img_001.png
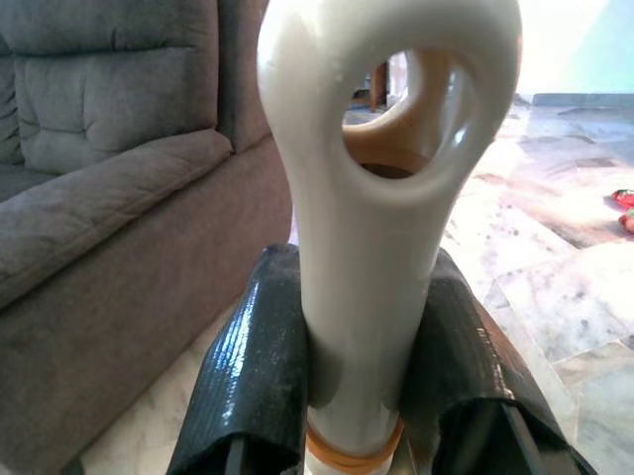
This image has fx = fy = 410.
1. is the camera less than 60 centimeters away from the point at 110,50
No
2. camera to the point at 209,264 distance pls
93.5 centimeters
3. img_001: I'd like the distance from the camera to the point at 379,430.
8.0 centimeters
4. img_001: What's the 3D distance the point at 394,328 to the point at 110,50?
105.2 centimeters
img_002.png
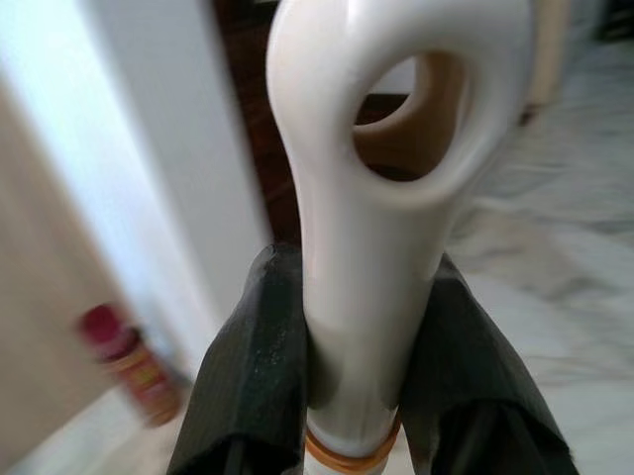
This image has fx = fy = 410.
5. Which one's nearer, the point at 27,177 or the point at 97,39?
The point at 97,39
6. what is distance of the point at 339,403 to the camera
7.3 centimeters
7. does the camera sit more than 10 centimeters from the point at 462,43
No
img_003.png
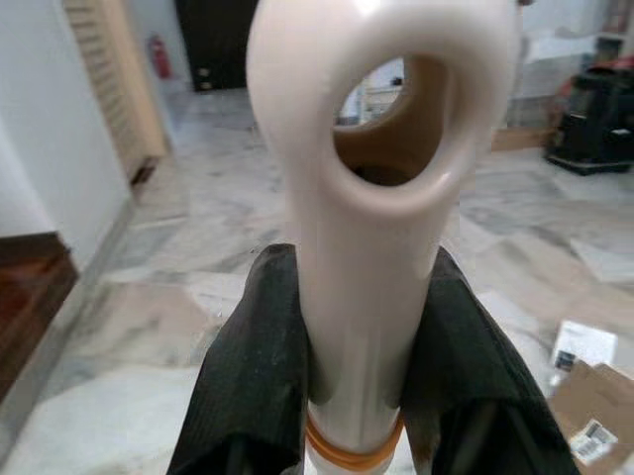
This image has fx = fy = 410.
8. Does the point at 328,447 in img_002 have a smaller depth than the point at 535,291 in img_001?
Yes
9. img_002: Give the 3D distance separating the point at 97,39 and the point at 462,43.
51.2 centimeters
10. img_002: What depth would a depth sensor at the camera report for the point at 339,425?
7.7 centimeters
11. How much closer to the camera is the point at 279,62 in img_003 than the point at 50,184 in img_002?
76.2 centimeters
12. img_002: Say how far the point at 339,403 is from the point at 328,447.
1.6 centimeters
